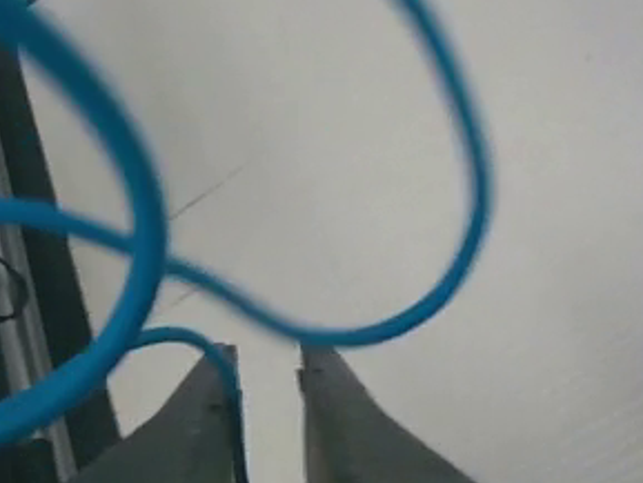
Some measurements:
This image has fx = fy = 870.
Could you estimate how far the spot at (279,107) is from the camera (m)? 0.383 m
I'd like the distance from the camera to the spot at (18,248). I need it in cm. 41.9 cm
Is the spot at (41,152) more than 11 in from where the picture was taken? yes
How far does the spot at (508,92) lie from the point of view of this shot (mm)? 333 mm
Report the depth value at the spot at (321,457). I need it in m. 0.096 m
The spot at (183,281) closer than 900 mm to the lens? yes
